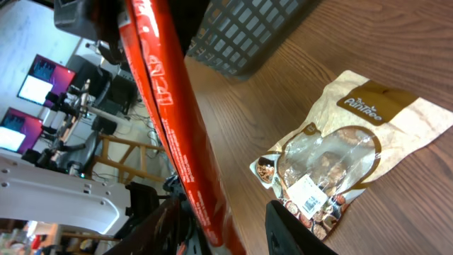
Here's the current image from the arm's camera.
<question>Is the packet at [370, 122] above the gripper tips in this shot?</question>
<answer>yes</answer>
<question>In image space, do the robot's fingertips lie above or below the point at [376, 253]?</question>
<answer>above</answer>
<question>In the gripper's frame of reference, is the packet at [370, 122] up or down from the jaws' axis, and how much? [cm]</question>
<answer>down by 4.3 cm</answer>
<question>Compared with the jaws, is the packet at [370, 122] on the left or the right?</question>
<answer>right</answer>
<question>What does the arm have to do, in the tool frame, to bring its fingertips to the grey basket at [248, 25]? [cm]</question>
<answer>right by 4.2 cm; up by 6.4 cm; forward by 40.2 cm</answer>
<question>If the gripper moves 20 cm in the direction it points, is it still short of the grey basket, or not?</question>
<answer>yes</answer>
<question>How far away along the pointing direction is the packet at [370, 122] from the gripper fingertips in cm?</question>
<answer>19.0 cm</answer>
